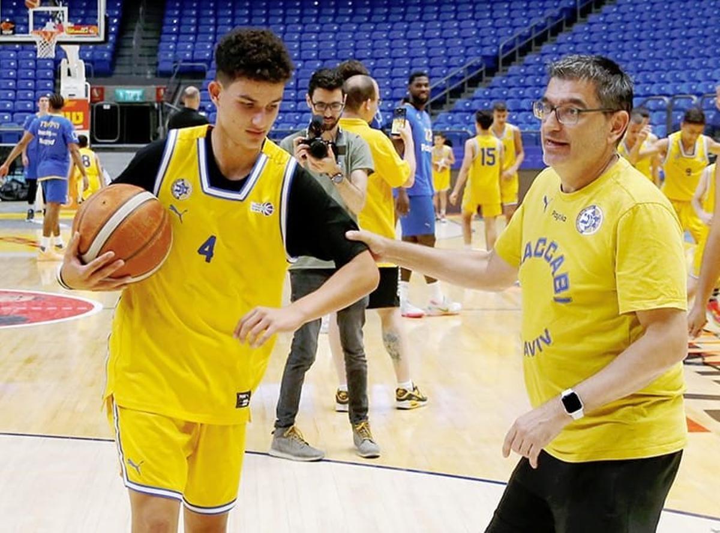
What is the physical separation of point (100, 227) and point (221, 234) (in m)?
0.34

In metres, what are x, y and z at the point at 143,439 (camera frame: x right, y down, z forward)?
(-0.59, 0.47, 2.80)

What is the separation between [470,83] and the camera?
23.4 meters

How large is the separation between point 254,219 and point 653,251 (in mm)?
1100

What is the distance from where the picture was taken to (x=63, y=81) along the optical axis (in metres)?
16.5

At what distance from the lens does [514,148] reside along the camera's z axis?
42.1 feet

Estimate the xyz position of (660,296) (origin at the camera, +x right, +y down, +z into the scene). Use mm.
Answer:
(693, 70, 2355)

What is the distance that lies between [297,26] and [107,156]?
665 centimetres

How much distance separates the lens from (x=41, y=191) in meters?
16.8

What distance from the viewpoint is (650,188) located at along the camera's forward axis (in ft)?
8.20

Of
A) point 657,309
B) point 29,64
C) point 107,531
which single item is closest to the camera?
point 657,309

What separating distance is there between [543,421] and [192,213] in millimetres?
1135

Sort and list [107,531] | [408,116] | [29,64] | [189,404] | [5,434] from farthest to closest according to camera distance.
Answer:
[29,64], [408,116], [5,434], [107,531], [189,404]

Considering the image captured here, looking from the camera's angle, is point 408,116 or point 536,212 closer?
point 536,212

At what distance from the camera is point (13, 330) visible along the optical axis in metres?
8.12

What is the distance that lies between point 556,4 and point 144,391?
2338 cm

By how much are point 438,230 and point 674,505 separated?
12.2m

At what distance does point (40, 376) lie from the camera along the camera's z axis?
6656 mm

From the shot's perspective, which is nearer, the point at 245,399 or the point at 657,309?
the point at 657,309

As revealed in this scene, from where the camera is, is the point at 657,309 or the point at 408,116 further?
the point at 408,116

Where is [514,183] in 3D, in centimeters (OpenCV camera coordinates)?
(186, -100, 1230)

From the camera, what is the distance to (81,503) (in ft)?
14.3

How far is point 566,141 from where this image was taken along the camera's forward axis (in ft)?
8.39
